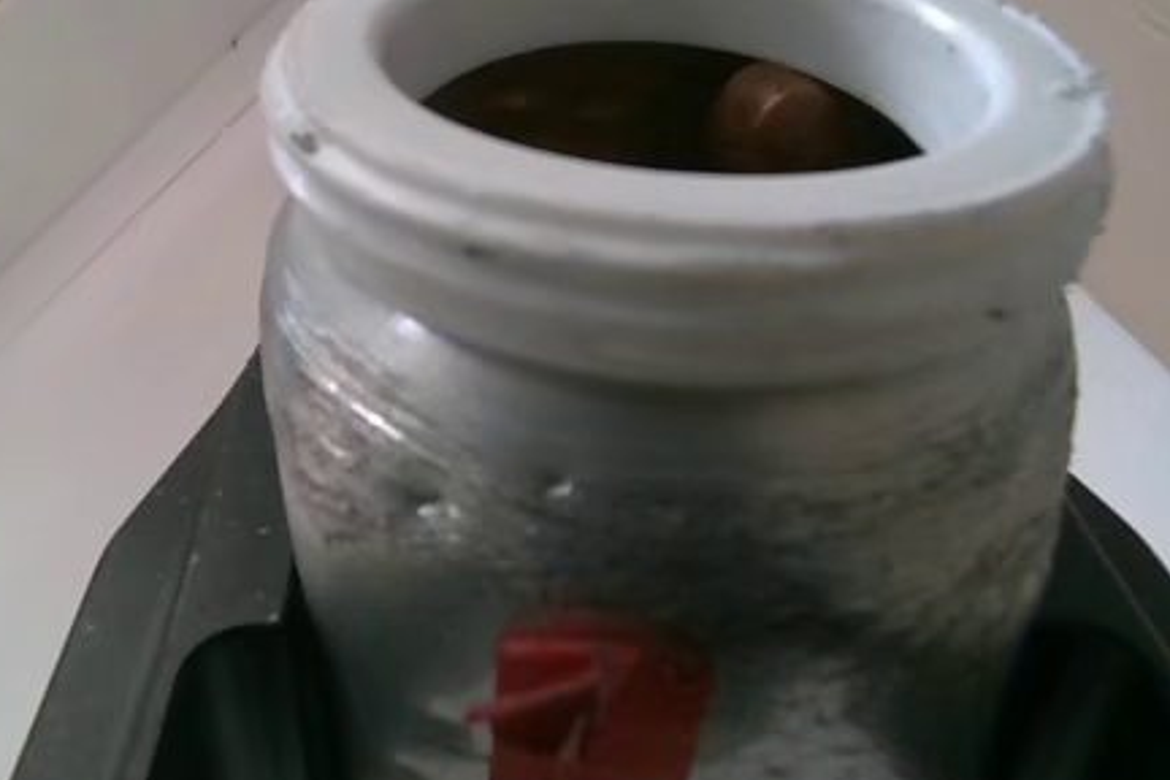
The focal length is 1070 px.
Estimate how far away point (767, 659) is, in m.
0.055
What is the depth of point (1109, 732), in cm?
6.1
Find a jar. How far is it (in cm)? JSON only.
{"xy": [732, 418], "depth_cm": 5.2}
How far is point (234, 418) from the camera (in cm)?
7.4
